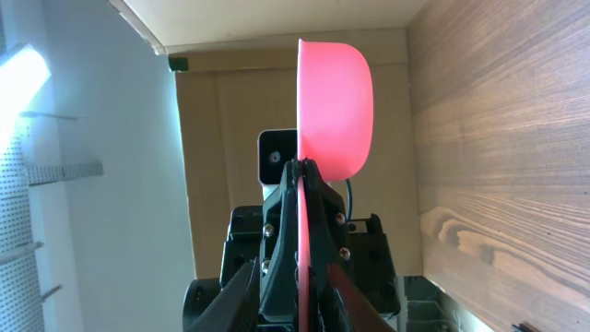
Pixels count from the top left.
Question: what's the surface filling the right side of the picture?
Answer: it's a brown surface with a wood grain pattern.

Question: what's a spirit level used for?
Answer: it's used to check whether a surface is perfectly horizontal or vertical.

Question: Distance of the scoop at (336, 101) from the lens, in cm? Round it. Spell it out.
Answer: Thirteen centimetres

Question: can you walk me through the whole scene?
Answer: a black gripper is holding a pink tool that looks like a spatula, with its flat, rounded end pointing up in the picture. a wood-grain surface runs down the right side, and behind the gripper there's a plain tan panel that looks like cardboard. pale walls and a bright light show up on the left, and the whole view looks tipped on its side.

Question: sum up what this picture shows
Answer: a black gripper holds a pink spatula-like tool beside a wood-grain surface, with a tan panel and pale walls behind.

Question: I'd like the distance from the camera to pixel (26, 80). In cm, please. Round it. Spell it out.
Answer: One hundred fifty-nine centimetres

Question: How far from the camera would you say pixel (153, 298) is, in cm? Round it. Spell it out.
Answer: Two hundred thirty-seven centimetres

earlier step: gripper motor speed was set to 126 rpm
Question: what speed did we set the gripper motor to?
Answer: it was set to 126 rpm.

